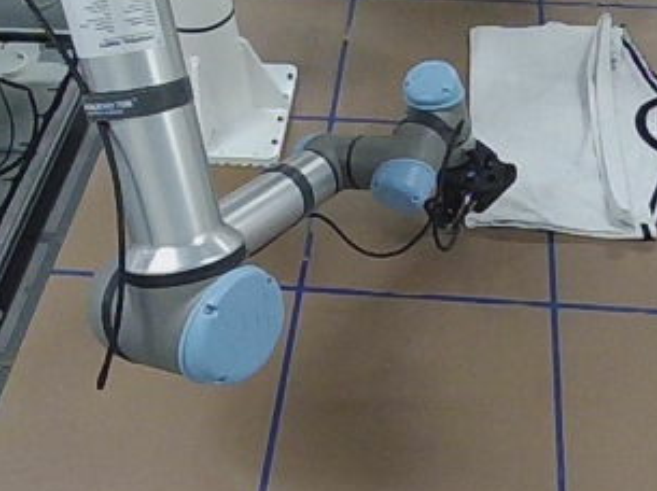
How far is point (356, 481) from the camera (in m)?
1.072
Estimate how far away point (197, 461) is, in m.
1.085
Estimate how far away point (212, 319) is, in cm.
70.8
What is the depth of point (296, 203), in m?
1.013
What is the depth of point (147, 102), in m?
0.658
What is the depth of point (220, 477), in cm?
107.6
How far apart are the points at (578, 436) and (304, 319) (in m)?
0.442
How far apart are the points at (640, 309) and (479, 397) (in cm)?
30.2
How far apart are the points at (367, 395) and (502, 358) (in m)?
0.210
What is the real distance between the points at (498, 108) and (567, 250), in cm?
34.5
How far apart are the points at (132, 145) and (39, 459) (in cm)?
60.3
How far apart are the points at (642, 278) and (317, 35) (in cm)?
84.8
